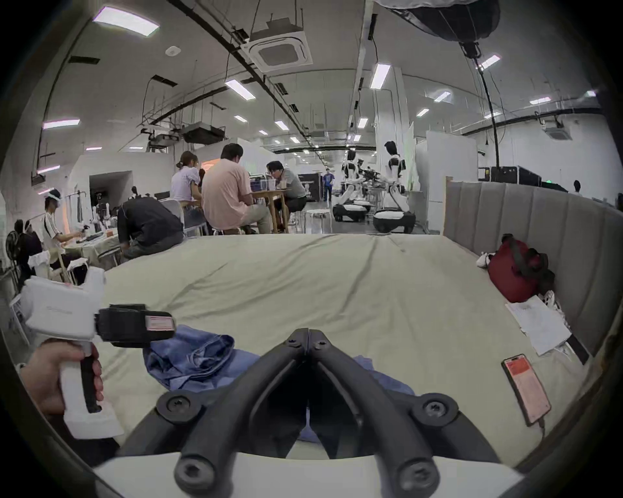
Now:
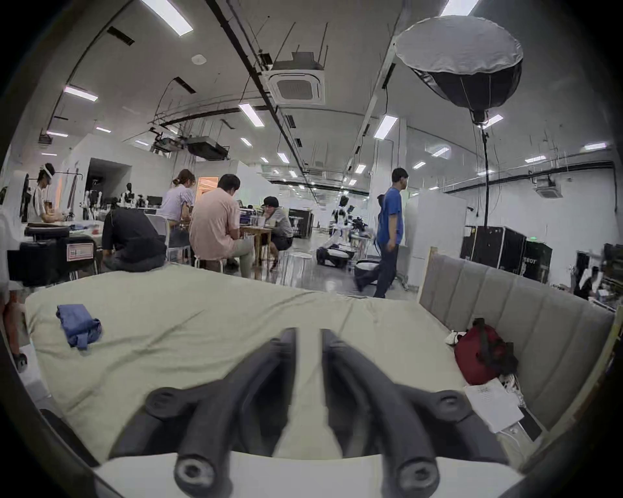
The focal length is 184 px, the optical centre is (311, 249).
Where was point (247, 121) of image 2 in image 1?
[237, 97]
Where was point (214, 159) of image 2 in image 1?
[213, 142]
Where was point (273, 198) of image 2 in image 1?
[278, 162]
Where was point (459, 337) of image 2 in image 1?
[491, 256]
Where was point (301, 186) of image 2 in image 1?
[305, 151]
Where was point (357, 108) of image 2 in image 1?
[346, 63]
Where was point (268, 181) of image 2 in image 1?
[272, 152]
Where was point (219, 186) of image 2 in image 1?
[223, 157]
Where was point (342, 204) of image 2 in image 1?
[350, 159]
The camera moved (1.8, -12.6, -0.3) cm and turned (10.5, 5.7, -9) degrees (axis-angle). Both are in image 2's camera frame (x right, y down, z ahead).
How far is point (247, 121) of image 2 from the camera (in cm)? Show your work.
Same point in image 1: (237, 97)
Lens distortion: too large to triangulate
Depth by eye ~ 556.3 cm
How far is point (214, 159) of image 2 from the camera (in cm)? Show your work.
Same point in image 1: (213, 142)
Lens distortion: too large to triangulate
Depth by eye ~ 620.4 cm
